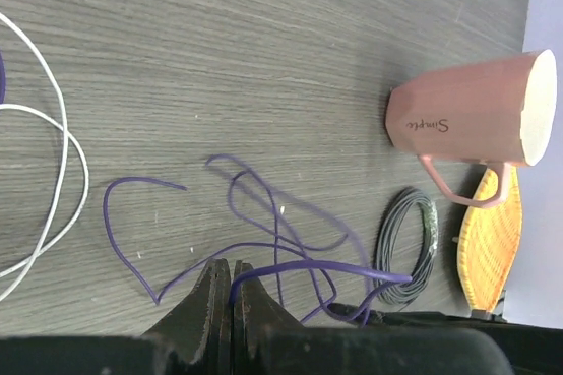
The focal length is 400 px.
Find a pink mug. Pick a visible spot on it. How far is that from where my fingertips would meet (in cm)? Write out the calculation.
Where the fingertips would meet: pixel (229, 269), depth ≈ 14.9 cm
Pink mug: pixel (485, 112), depth ≈ 28.5 cm
Ahead = object depth - fingertip depth = 28.5 - 14.9 = 13.6 cm
Right of the fingertips ≈ 18.2 cm
Down from the fingertips ≈ -9.7 cm
Distance = √(ahead² + right² + down²) = √(13.6² + 18.2² + (-9.7)²) = 24.7 cm
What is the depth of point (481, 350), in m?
0.03
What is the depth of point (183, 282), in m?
0.24
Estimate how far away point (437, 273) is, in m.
0.48
